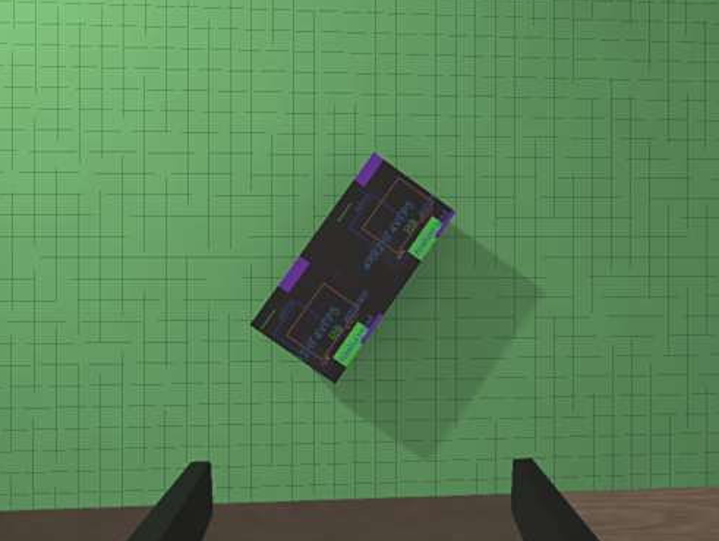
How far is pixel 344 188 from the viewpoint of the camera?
404mm

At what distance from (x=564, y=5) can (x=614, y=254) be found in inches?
9.35

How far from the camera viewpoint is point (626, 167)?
16.24 inches

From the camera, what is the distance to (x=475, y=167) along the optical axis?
1.336 ft

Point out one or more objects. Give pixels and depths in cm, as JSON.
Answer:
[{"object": "box", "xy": [353, 269], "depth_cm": 35.2}]

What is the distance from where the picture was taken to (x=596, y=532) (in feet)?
3.947

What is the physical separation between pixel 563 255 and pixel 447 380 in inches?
6.21

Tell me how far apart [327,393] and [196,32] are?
1.122 feet

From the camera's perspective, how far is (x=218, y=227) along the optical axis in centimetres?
40.3

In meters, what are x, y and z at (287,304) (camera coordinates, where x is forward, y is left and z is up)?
(0.352, 0.055, -0.025)

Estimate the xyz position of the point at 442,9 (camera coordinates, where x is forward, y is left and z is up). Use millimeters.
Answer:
(397, -77, 240)

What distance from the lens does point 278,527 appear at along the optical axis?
88.0cm

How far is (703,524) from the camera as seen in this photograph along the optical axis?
1213 millimetres

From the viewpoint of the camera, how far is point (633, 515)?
3.950ft
